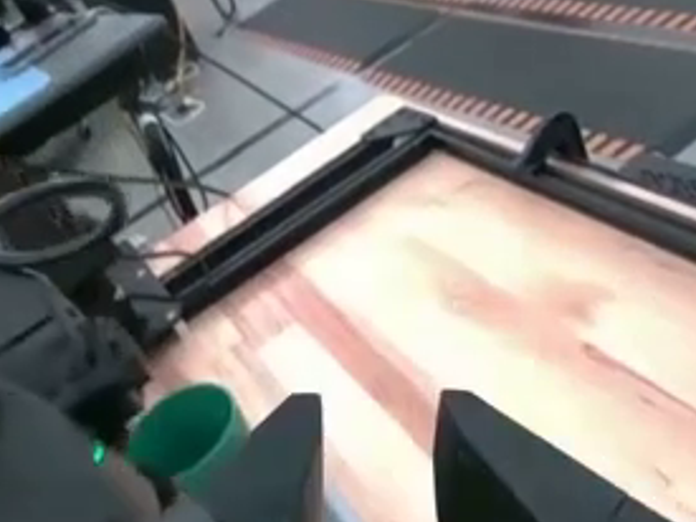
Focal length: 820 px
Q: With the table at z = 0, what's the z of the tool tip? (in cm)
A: 32.4
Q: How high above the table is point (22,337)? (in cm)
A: 27.2
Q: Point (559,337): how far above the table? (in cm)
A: 0.0
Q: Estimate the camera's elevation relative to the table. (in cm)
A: 39.9
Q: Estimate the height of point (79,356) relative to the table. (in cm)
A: 26.5
